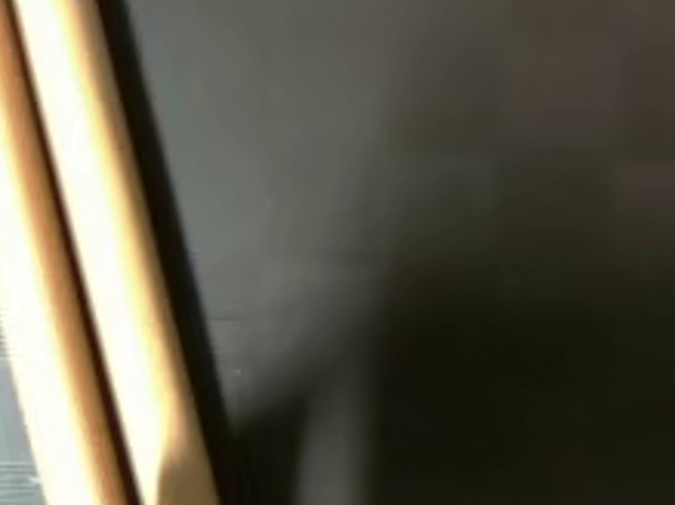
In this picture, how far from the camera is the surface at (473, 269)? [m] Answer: 0.109m
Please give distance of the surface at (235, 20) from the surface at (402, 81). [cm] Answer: 1.9cm
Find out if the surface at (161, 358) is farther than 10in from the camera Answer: no
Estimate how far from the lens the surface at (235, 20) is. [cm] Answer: 10.5cm
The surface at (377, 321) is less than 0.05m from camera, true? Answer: no
